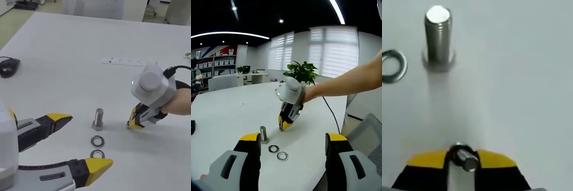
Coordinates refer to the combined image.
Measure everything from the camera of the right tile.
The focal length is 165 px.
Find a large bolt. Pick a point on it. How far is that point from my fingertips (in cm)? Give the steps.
Where the fingertips would meet: at (461, 155), depth ~ 12.5 cm
Large bolt: at (438, 36), depth ~ 11.2 cm
Ahead = object depth - fingertip depth = 11.2 - 12.5 = -1.3 cm
Right of the fingertips ~ -1.7 cm
Down from the fingertips ~ -9.2 cm
Total distance = sqrt(ahead**2 + right**2 + down**2) = sqrt((-1.3)**2 + (-1.7)**2 + (-9.2)**2) = 9.4 cm
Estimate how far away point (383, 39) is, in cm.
16.4
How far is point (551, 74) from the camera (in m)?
0.168
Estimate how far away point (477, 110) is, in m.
0.147
